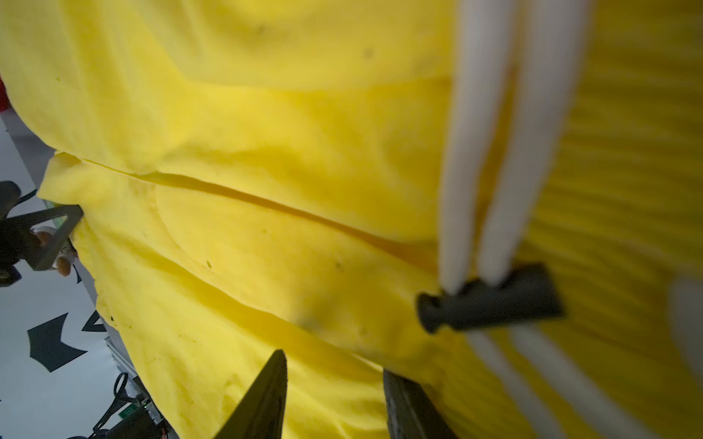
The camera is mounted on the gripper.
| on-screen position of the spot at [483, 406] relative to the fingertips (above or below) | below |
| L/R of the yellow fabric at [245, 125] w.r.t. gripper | left |
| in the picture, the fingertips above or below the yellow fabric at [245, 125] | below |
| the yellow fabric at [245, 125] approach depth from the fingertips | 2.6 cm |
